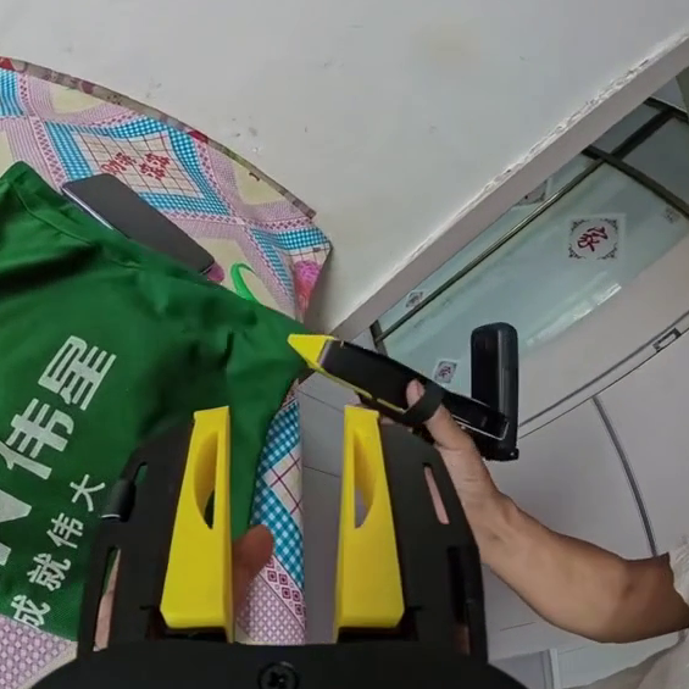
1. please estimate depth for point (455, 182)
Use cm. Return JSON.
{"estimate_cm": 79.4}
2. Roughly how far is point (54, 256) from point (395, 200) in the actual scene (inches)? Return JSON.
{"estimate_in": 28.9}
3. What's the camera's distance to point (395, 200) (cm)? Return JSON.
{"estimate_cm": 81.5}
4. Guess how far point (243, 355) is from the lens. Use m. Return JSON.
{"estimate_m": 0.365}
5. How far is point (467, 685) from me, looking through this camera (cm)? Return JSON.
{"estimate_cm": 3.6}
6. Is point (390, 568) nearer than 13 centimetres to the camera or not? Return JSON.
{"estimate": true}
